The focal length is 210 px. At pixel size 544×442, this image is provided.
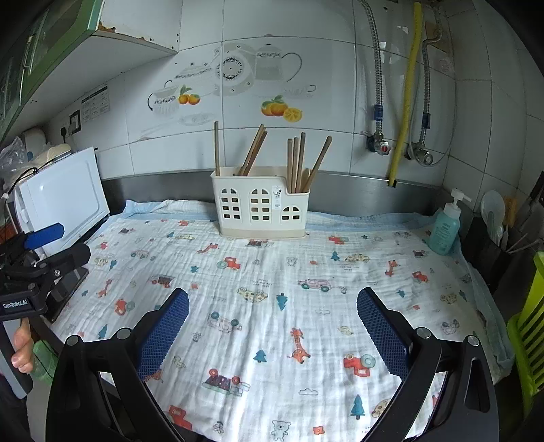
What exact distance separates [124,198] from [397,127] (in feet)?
2.844

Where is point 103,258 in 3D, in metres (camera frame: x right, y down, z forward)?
(-0.398, 0.065, 0.374)

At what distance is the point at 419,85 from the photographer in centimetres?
32.4

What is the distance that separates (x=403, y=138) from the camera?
0.417m

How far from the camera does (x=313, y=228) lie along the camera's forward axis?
1.596 feet

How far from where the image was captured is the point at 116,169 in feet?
1.825

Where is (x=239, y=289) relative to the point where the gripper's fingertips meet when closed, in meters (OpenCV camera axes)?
(-0.053, 0.059, 0.202)

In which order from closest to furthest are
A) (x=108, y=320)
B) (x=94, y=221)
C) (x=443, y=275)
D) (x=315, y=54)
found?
(x=108, y=320), (x=443, y=275), (x=315, y=54), (x=94, y=221)

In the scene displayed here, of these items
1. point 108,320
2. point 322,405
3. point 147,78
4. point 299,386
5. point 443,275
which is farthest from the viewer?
point 147,78

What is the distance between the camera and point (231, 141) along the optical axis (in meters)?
0.500

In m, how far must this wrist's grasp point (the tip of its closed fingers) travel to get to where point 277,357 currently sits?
0.159

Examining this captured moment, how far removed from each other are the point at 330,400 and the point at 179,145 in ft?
2.095

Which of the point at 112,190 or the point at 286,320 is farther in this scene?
the point at 112,190

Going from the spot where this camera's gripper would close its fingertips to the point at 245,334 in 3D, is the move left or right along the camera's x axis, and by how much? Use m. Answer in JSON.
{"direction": "left", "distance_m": 0.037}

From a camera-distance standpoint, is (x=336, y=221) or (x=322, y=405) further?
(x=336, y=221)

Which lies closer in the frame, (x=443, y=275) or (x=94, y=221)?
(x=443, y=275)

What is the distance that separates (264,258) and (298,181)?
0.516 ft

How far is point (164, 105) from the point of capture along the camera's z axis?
1.463 ft

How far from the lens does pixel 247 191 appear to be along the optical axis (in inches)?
15.52

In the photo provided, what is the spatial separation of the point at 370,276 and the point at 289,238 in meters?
0.189

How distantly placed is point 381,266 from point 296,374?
26.5cm

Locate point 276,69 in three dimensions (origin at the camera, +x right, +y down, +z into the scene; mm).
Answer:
(11, -385, 390)

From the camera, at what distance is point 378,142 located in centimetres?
40.2

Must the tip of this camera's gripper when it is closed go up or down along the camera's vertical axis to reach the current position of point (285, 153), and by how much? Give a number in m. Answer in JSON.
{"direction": "up", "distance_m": 0.234}

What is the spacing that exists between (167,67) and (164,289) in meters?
0.559

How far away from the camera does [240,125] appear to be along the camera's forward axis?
476 mm

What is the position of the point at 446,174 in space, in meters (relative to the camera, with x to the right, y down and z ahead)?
(0.533, -0.174, 0.454)
